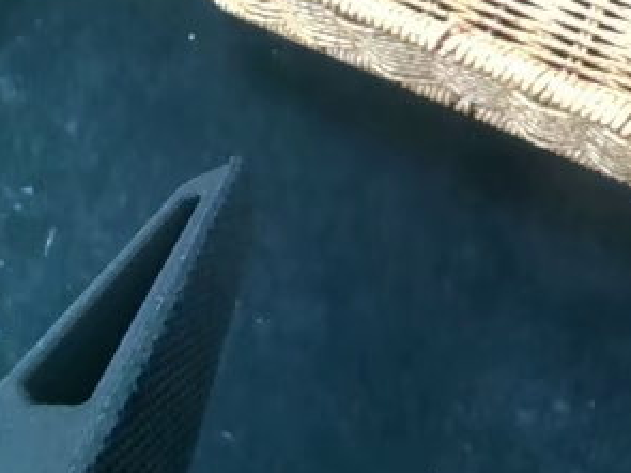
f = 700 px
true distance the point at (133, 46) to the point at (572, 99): 0.195 m
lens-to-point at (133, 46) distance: 0.302 m
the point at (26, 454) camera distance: 0.075 m
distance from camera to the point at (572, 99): 0.171 m
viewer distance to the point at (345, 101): 0.266 m
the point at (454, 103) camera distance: 0.247 m
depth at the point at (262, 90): 0.279 m
